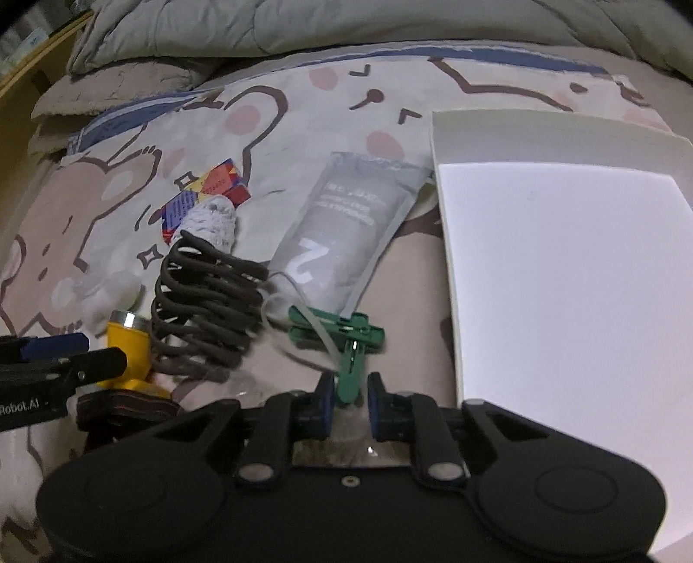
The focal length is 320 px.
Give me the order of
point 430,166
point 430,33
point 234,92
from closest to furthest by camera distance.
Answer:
point 430,166, point 234,92, point 430,33

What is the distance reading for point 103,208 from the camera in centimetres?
33.0

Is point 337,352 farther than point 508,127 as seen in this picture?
No

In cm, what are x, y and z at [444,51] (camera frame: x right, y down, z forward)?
(11.9, -32.6, 31.7)

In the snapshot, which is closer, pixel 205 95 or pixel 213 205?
pixel 213 205

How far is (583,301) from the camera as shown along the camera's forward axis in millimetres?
169

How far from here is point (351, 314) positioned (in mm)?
195

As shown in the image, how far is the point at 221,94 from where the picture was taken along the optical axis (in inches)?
13.31

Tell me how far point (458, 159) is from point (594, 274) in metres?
0.14

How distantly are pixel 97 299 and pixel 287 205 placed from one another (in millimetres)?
188

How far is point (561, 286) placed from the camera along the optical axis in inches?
6.97

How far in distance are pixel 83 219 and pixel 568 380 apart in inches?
22.39

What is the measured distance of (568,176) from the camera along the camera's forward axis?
21.0 cm

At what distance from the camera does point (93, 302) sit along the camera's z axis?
0.21 m

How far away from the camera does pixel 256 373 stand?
194 millimetres

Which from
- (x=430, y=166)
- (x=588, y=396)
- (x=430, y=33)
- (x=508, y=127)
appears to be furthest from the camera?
(x=430, y=33)

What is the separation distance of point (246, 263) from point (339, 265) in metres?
0.06

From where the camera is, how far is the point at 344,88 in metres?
0.29

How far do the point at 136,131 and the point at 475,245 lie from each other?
52.6cm

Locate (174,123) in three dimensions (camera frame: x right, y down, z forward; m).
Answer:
(-0.255, -0.251, 0.356)

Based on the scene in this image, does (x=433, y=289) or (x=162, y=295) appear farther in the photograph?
(x=433, y=289)

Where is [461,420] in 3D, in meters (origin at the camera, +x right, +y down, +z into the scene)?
(0.031, 0.035, 0.085)

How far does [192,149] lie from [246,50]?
27.8 centimetres
